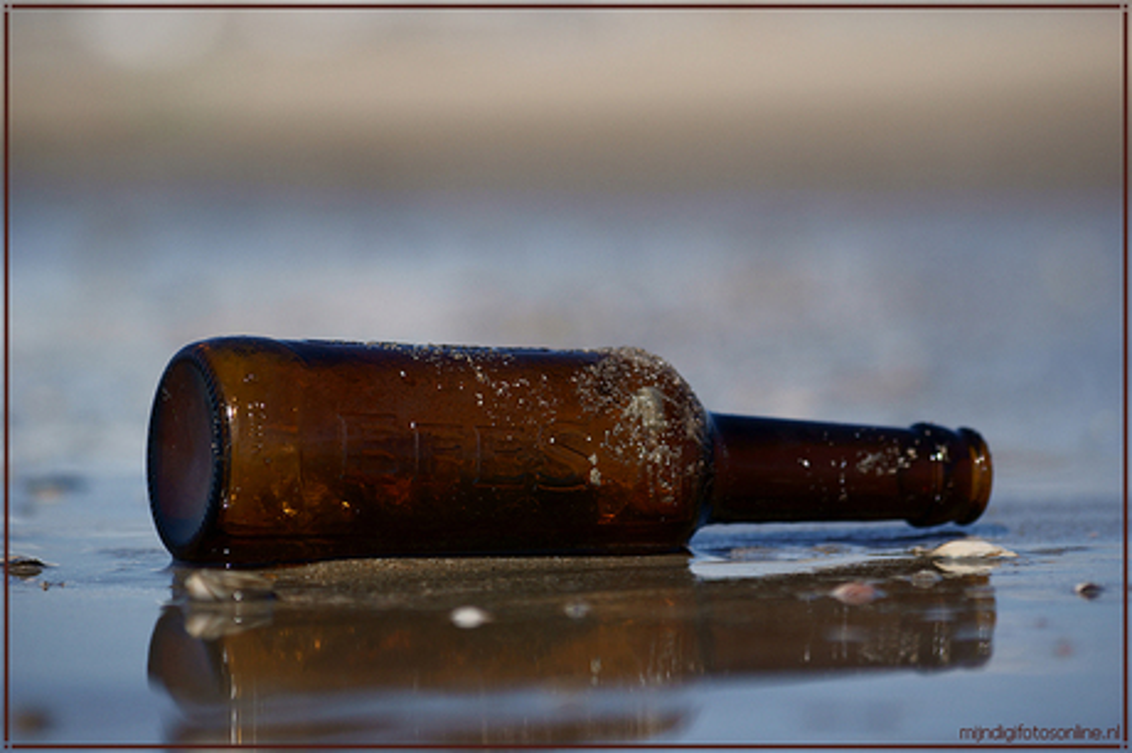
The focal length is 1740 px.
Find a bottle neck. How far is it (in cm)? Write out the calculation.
Pixel: (847, 471)
Edge pixels: (714, 466), (990, 476)
Apparent size = sqrt((990 - 714)**2 + (476 - 466)**2) = 276 px
Real size ~ 7.7 cm
Depth = focal length * real size / apparent size = 1740 * 7.7 / 276 = 48.5 cm
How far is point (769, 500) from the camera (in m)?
0.475
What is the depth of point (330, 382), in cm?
42.9
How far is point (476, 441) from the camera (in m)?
0.434
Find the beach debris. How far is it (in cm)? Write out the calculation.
Pixel: (965, 549)
Edge pixels: (914, 549), (1017, 554)
Apparent size = sqrt((1017 - 914)**2 + (554 - 549)**2) = 103 px
Real size ~ 2.8 cm
Depth = focal length * real size / apparent size = 1740 * 2.8 / 103 = 47.3 cm
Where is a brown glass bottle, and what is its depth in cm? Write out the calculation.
Pixel: (503, 456)
Edge pixels: (148, 449), (990, 471)
Apparent size = sqrt((990 - 148)**2 + (471 - 449)**2) = 842 px
Real size ~ 21.2 cm
Depth = focal length * real size / apparent size = 1740 * 21.2 / 842 = 43.8 cm
